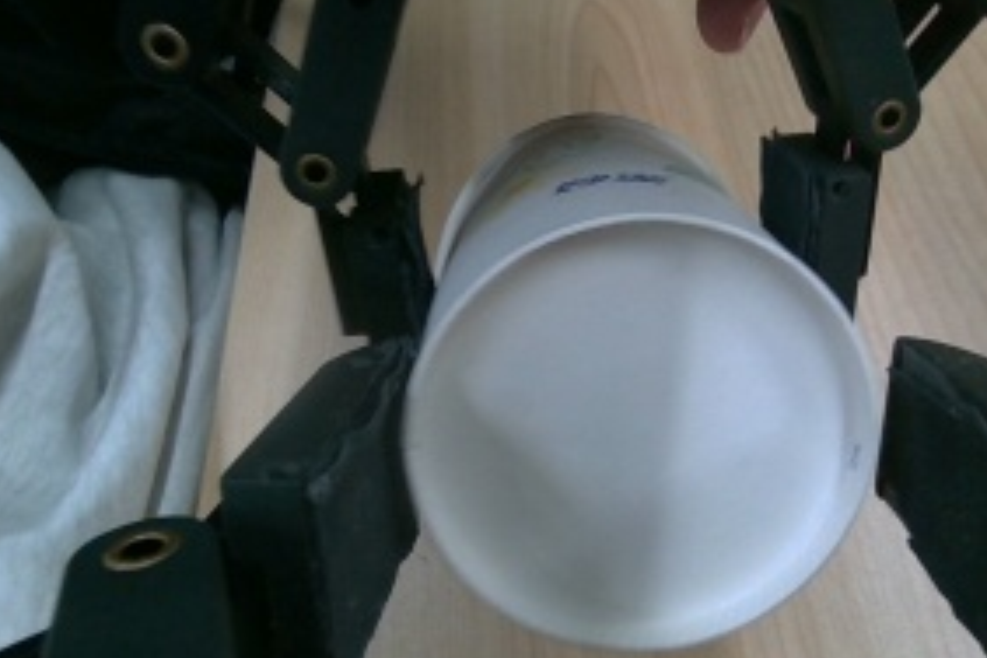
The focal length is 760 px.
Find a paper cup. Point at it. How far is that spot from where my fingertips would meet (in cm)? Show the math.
Where the fingertips would meet: pixel (650, 393), depth ≈ 11.2 cm
Paper cup: pixel (645, 428), depth ≈ 8.1 cm
Forward = object depth - fingertip depth = 8.1 - 11.2 = -3.1 cm
Right of the fingertips ≈ -0.3 cm
Down from the fingertips ≈ 0.2 cm
Total distance = sqrt(forward^2 + right^2 + down^2) = sqrt((-3.1)^2 + (-0.3)^2 + 0.2^2) = 3.1 cm
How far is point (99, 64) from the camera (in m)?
0.266
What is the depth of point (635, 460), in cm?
8.1
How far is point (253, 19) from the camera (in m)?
0.106
